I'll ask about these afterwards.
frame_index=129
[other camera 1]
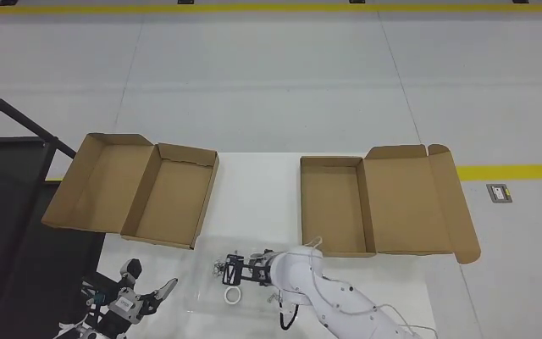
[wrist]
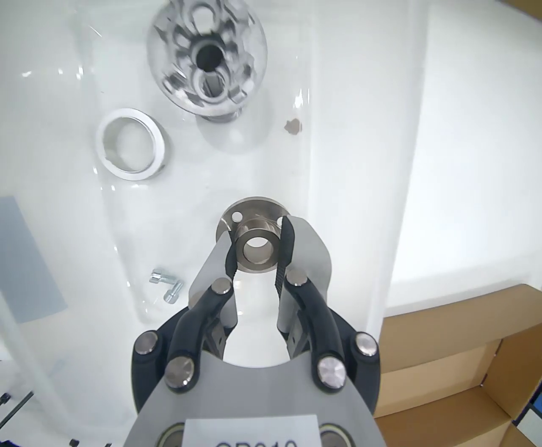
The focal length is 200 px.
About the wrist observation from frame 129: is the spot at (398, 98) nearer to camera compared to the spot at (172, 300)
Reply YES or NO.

YES

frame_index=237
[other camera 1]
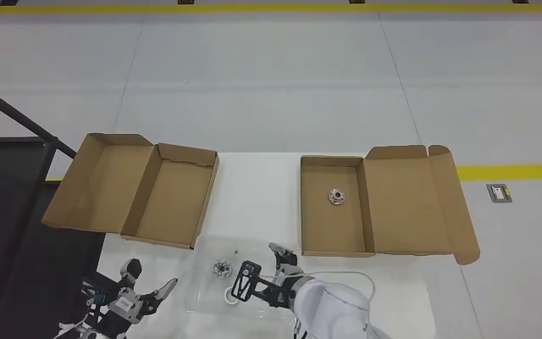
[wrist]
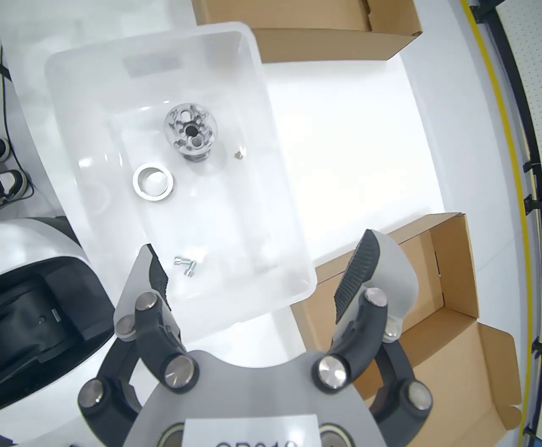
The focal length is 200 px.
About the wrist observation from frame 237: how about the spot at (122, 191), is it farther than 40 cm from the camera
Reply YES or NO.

NO

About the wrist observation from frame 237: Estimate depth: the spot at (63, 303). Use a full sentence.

The z-distance from the camera to the spot at (63, 303) is 46.9 cm.

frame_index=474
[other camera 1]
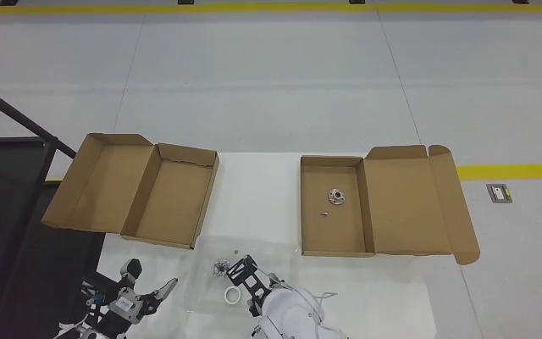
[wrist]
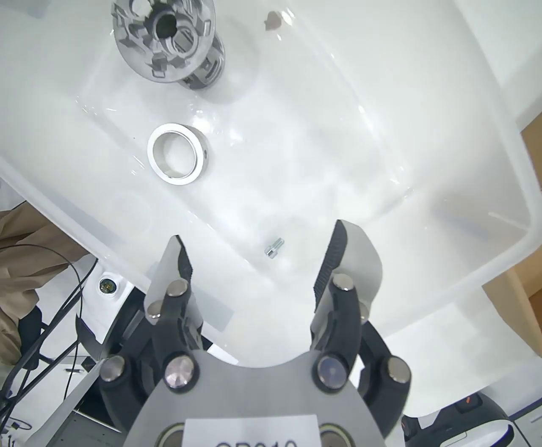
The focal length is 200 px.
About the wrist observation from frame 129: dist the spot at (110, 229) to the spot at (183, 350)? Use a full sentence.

distance from the spot at (110, 229) to the spot at (183, 350) is roughly 15.7 cm

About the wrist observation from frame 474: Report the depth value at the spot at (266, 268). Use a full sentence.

The spot at (266, 268) appears at a camera distance of 22.3 cm.

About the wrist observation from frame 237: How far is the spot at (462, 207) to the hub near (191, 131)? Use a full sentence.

distance from the spot at (462, 207) to the hub near (191, 131) is roughly 133.5 cm

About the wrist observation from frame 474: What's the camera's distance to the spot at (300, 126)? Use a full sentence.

The spot at (300, 126) lies at roughly 16.7 cm from the camera.

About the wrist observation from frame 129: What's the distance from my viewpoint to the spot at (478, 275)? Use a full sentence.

Along the camera's viewing axis, the spot at (478, 275) is 21.7 cm out.

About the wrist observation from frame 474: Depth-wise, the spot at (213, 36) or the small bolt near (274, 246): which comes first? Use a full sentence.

Of the spot at (213, 36) and the small bolt near (274, 246), the one in front from the camera's view is the spot at (213, 36).

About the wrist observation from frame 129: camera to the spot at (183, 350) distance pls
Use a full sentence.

The distance from the camera to the spot at (183, 350) is 6.2 cm.

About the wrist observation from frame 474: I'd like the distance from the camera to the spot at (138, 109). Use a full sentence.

From where the picture was taken, the spot at (138, 109) is about 17.2 cm away.

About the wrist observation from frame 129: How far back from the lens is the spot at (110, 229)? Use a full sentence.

Seen from the camera, the spot at (110, 229) lies at a depth of 17.1 cm.

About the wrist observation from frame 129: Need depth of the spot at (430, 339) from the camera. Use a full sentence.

Looking through the camera, the spot at (430, 339) is about 18.2 cm away.

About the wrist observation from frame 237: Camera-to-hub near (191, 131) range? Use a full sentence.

The depth at the hub near (191, 131) is 22.8 cm.

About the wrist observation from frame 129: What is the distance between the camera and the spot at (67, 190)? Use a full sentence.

The estimated depth of the spot at (67, 190) from the camera is 15.9 cm.

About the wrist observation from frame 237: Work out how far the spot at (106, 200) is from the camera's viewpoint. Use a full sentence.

The camera's distance to the spot at (106, 200) comes out to 25.3 cm.

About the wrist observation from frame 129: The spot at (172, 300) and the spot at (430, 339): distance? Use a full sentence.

The estimated distance from the spot at (430, 339) to the spot at (172, 300) is 24.6 cm.

